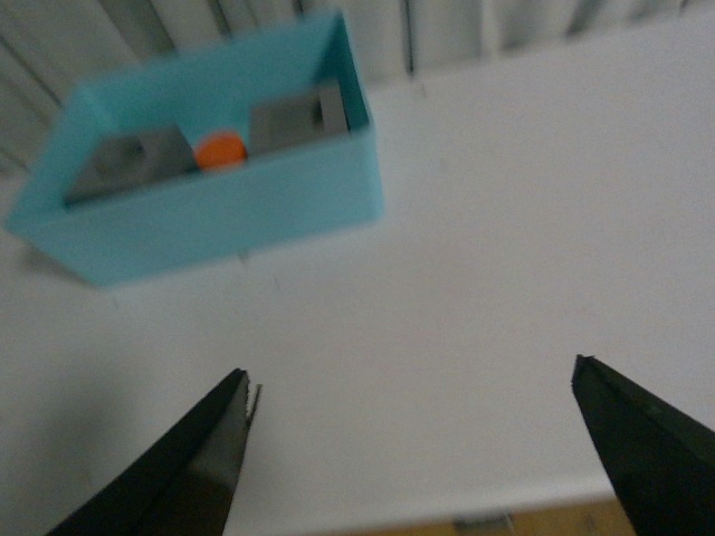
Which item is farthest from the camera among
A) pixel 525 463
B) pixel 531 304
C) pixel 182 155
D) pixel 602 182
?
pixel 182 155

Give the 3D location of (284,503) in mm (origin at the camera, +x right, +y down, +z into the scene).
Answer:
(-49, 153, 295)

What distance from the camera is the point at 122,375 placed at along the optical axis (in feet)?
1.244

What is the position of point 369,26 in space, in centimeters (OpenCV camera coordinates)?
(1.3, -28.5, 51.0)

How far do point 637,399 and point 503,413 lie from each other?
0.236 meters

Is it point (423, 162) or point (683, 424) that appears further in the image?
point (423, 162)

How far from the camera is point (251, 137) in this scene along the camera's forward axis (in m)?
0.407

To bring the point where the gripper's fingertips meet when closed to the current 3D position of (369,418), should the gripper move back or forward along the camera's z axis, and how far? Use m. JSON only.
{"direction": "forward", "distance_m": 0.218}

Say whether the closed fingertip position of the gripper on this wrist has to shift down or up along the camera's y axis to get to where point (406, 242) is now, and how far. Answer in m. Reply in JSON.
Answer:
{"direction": "up", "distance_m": 0.051}

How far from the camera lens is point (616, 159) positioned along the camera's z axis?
1.379 ft

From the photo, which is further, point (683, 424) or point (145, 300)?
point (145, 300)

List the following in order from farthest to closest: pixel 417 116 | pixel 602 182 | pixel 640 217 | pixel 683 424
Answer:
1. pixel 417 116
2. pixel 602 182
3. pixel 640 217
4. pixel 683 424

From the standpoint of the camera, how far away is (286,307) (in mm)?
391

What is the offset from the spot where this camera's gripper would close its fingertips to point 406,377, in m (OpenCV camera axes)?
(0.028, 0.055, 0.231)

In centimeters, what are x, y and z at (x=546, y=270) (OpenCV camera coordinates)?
(15.5, -0.2, 36.3)

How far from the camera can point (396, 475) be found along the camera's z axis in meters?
0.292

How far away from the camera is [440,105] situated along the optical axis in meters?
0.520

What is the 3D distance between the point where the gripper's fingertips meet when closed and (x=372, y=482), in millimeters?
224

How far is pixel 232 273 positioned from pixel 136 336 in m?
0.103

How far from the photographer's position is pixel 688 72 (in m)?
0.471

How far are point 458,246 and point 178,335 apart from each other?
0.262 metres

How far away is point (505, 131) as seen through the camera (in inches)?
18.63

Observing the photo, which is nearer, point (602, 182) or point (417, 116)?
point (602, 182)

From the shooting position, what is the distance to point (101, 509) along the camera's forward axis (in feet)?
0.204

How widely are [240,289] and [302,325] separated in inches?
3.04

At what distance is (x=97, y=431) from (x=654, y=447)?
38.9 cm

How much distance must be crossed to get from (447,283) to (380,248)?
73 mm
